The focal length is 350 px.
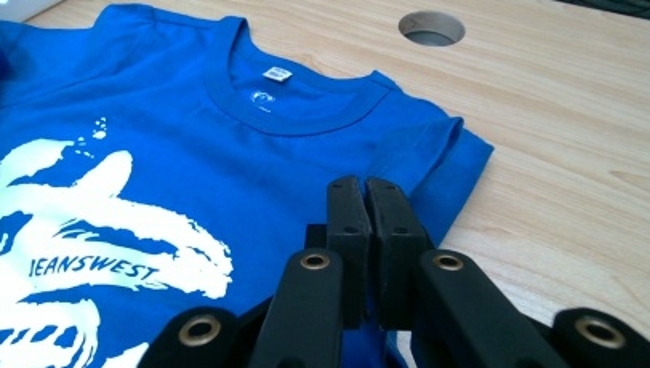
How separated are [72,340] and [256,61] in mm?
184

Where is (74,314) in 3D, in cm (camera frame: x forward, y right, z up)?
(13.8, -9.9, -5.2)

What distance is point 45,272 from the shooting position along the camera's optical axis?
145 mm

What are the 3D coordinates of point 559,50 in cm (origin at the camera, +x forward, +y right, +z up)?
(24.0, 16.5, 9.4)

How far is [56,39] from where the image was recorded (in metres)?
0.265

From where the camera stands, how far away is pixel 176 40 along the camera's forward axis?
0.838ft

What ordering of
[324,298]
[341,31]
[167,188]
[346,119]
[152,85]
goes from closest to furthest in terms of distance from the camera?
1. [324,298]
2. [167,188]
3. [346,119]
4. [152,85]
5. [341,31]

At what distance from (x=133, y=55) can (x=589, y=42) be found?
0.325m

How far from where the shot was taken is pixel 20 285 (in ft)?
0.491

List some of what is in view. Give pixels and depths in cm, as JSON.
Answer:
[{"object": "collar", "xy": [304, 103], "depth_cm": 21.4}]

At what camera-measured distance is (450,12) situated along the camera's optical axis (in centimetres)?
27.3

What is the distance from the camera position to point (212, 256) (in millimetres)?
155

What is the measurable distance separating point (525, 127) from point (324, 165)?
120 millimetres

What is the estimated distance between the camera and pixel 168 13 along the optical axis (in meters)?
0.272

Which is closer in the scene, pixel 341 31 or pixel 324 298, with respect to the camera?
pixel 324 298

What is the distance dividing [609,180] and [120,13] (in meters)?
0.336

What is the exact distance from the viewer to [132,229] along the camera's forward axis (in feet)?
0.533

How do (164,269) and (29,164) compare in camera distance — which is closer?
(164,269)
